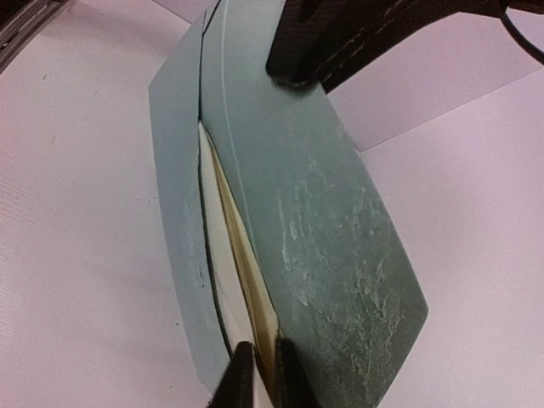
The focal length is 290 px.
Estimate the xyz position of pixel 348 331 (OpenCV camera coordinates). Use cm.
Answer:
(2.1, 3.3, 6.9)

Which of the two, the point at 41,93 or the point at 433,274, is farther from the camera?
the point at 433,274

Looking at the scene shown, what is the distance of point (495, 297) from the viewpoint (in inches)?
14.71

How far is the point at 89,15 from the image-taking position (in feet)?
1.053

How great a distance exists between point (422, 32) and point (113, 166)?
1.781 ft

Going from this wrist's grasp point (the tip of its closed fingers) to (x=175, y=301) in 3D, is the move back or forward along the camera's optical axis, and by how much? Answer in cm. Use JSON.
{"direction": "forward", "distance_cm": 21.3}

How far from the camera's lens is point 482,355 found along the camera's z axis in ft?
1.144

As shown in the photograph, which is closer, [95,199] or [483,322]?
[95,199]

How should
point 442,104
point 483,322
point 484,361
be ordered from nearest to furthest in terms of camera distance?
point 484,361 → point 483,322 → point 442,104

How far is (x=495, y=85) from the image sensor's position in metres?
0.468

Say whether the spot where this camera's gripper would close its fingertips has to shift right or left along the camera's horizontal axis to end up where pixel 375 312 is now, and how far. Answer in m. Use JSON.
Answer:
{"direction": "right", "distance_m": 0.027}

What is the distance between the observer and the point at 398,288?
0.194 ft

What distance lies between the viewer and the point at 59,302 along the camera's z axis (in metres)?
0.223

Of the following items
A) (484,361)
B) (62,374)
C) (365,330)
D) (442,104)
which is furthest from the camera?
(442,104)

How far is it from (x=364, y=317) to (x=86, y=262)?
281 millimetres

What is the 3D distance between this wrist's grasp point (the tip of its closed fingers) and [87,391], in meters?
0.246

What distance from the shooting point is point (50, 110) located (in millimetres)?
262

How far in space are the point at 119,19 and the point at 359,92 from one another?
483 mm

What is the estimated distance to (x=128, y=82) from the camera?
34.4 cm

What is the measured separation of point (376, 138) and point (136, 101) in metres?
0.568

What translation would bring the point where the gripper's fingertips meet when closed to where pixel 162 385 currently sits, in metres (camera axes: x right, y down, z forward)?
(-0.111, 0.144, 0.168)

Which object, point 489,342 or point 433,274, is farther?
point 433,274

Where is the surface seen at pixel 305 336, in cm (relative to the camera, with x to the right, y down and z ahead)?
(1.1, 3.8, 7.9)

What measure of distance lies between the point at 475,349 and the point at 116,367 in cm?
52.5

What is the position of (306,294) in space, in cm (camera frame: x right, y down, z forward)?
(1.1, 2.5, 7.7)

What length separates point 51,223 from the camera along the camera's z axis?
23.9 cm

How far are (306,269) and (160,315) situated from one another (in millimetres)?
269
